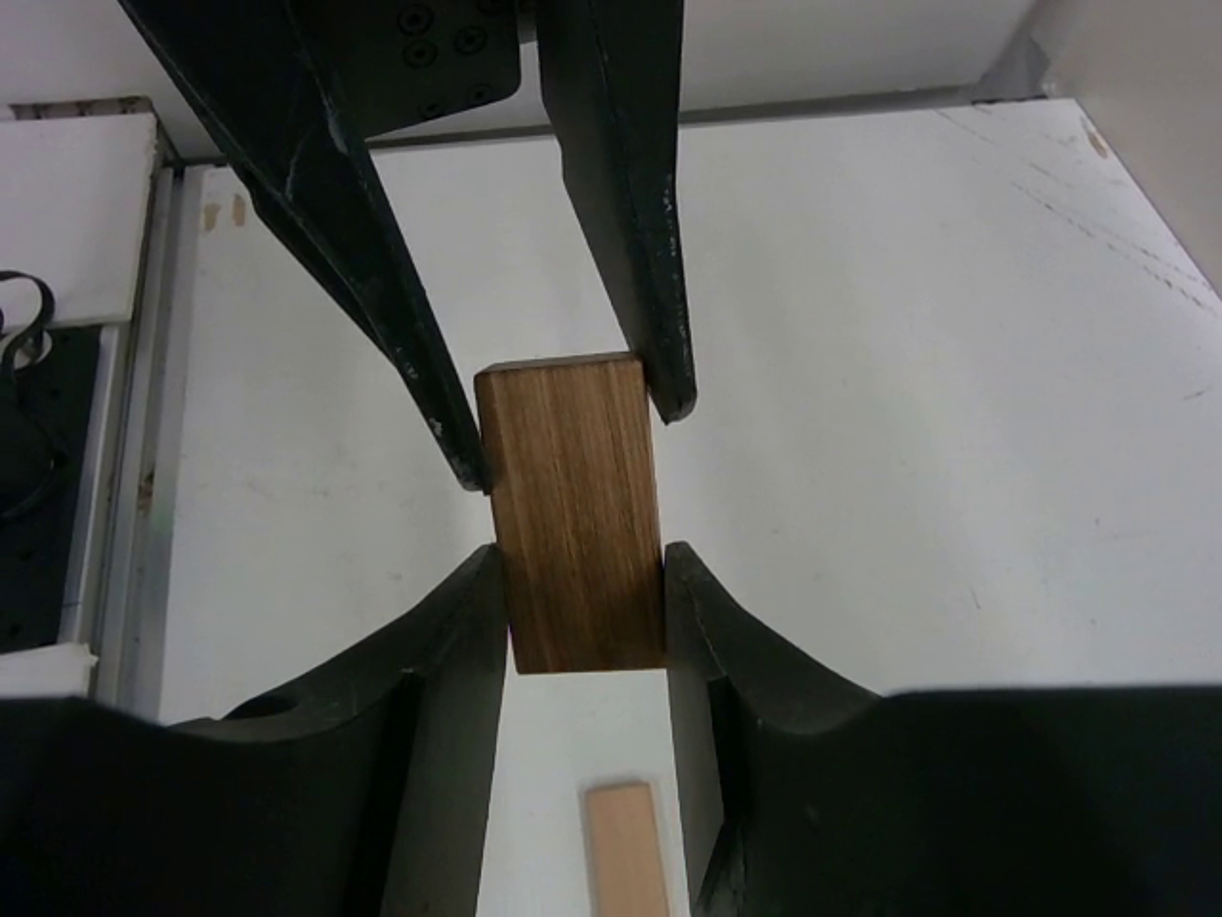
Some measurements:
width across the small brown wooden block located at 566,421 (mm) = 30
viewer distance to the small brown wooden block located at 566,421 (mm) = 136
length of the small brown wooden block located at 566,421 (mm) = 60
